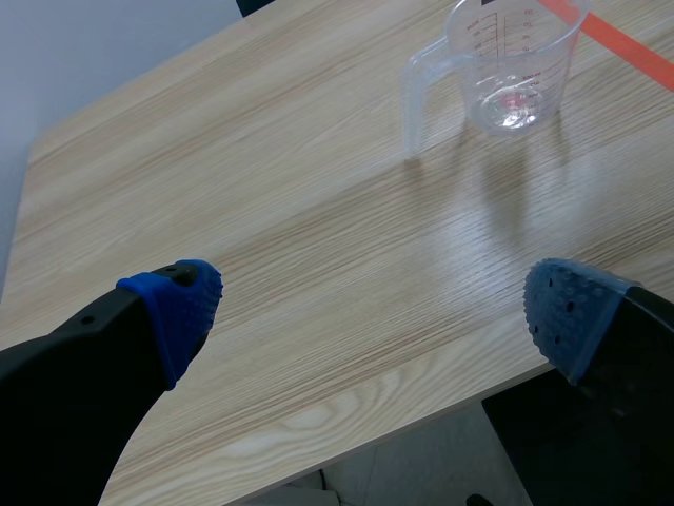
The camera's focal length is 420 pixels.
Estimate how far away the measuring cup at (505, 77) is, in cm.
30.0
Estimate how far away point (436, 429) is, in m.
0.925
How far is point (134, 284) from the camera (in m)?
0.087
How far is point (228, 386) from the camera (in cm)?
31.0
